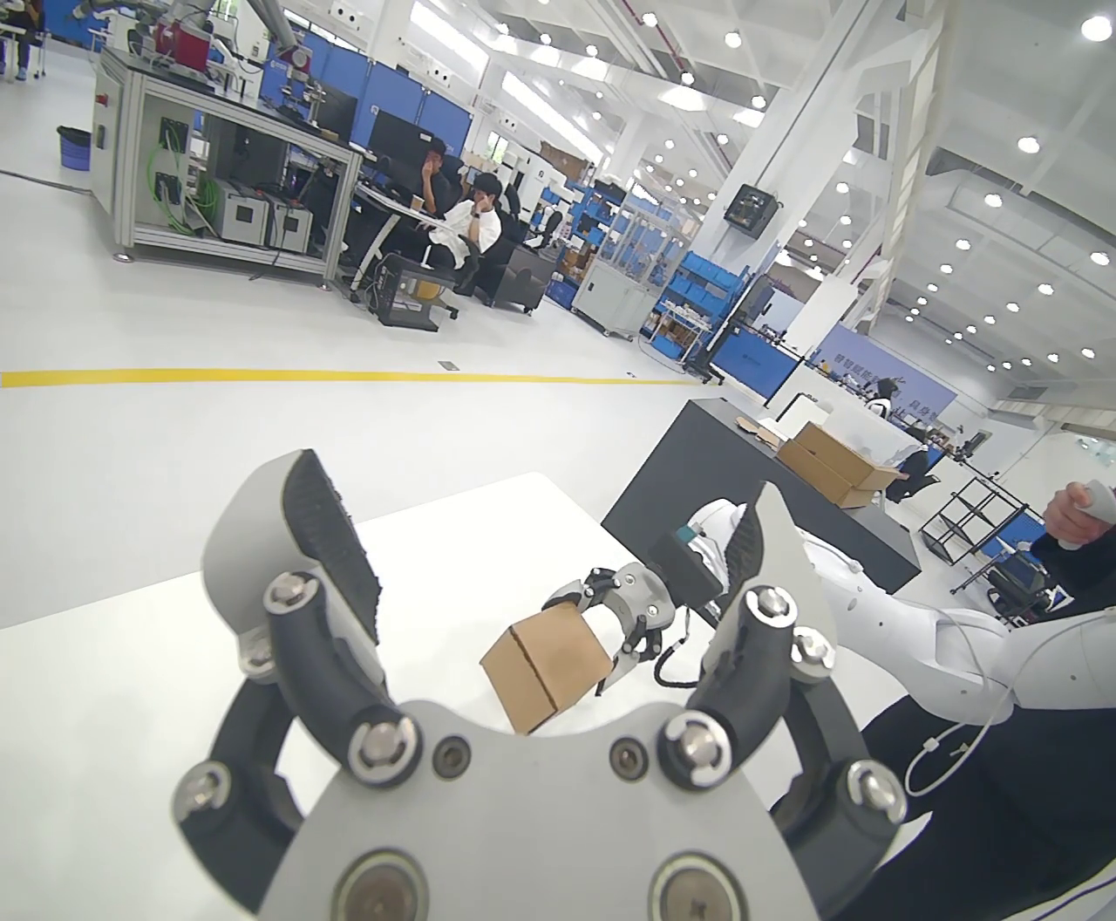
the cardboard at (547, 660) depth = 36 centimeters
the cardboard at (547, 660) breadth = 10 centimeters
